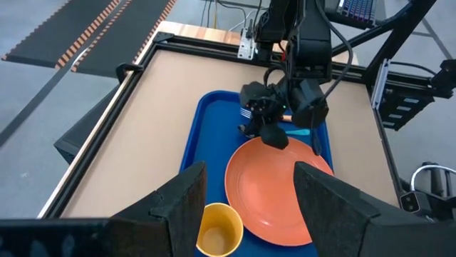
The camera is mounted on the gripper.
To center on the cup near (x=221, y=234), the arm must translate left.
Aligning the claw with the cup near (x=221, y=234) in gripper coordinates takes 3.0 cm left and 31.2 cm down.
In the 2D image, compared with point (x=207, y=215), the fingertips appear higher.
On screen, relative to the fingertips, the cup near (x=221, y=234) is lower.
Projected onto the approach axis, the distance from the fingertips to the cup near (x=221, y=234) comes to 28.4 cm.
